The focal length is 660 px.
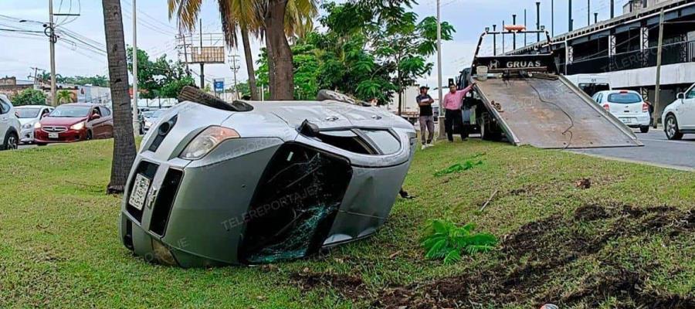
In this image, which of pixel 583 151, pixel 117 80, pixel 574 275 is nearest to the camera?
pixel 574 275

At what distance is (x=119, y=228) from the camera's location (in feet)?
18.9

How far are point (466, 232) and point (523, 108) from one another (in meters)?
9.48

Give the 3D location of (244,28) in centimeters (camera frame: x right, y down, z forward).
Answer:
(-348, -423, 2211)

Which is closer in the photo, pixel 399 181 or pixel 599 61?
pixel 399 181

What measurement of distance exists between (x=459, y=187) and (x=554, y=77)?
8.19m

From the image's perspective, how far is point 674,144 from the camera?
15141mm

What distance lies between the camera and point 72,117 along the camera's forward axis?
72.5ft

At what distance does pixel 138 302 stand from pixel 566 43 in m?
46.1

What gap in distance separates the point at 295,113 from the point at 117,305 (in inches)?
84.9

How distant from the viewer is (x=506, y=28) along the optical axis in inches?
700

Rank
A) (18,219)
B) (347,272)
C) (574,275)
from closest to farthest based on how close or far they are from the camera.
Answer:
(574,275) → (347,272) → (18,219)

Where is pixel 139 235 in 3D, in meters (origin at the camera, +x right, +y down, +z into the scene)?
(-1.70, 0.66, 5.34)

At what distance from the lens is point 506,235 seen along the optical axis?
19.4 feet

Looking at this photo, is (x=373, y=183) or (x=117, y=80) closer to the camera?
(x=373, y=183)

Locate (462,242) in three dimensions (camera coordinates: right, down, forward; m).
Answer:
(1.00, 0.76, 5.67)

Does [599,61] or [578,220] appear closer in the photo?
[578,220]

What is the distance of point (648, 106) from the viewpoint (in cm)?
2409

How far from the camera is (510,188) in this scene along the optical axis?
25.9 ft

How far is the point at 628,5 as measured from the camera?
53562 mm

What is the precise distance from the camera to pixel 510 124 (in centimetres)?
1406

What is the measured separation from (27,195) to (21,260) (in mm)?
4357

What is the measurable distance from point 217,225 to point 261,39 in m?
24.4
